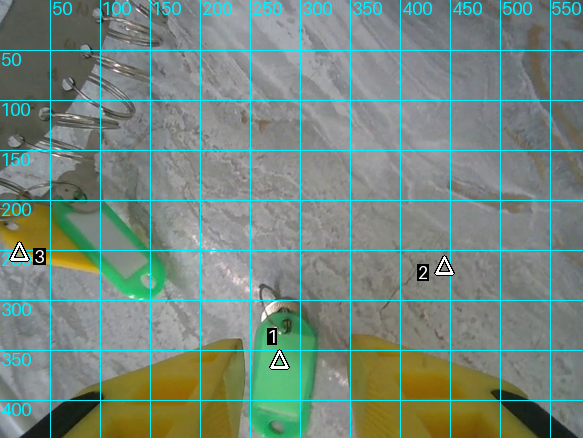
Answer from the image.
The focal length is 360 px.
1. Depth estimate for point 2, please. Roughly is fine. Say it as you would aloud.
eleven centimetres
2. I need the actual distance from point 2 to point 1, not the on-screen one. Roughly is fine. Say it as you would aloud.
six centimetres
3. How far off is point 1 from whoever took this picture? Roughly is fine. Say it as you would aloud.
twelve centimetres
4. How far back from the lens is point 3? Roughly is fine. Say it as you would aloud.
eleven centimetres
